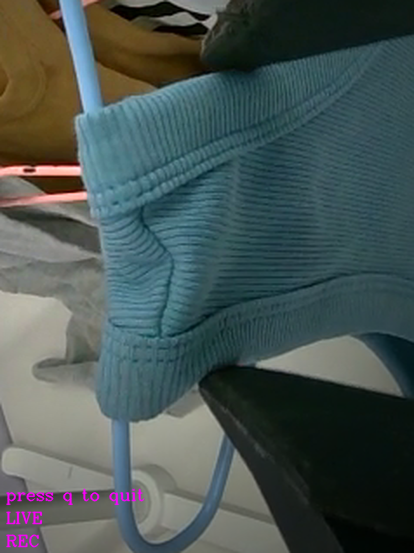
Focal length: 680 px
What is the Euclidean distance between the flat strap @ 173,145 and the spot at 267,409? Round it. Best guess: 5 cm.
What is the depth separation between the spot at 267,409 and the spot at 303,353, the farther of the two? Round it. By about 46 cm.
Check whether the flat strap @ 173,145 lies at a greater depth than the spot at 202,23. no
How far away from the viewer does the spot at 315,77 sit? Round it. I'd say 16 cm.
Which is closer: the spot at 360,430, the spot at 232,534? Going with the spot at 360,430.
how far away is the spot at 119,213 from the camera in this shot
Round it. 13 cm, roughly.
